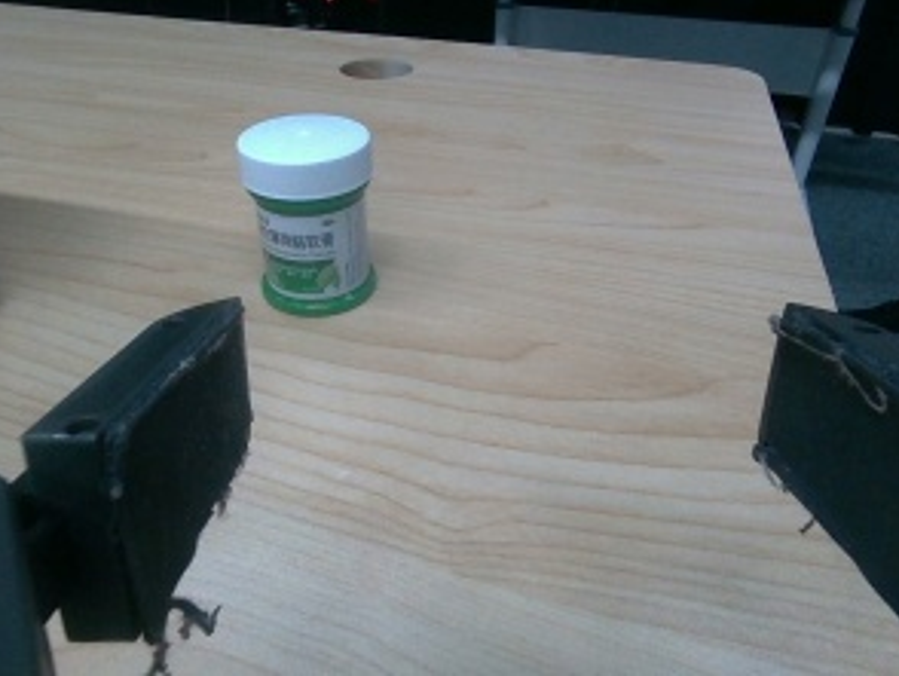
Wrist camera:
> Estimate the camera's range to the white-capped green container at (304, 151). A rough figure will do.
It's 19 cm away.
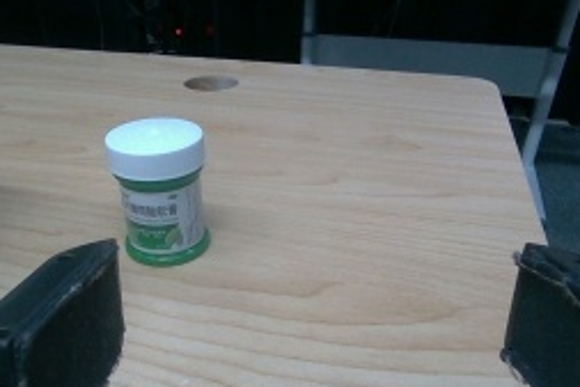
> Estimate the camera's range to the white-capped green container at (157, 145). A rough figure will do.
It's 19 cm away.
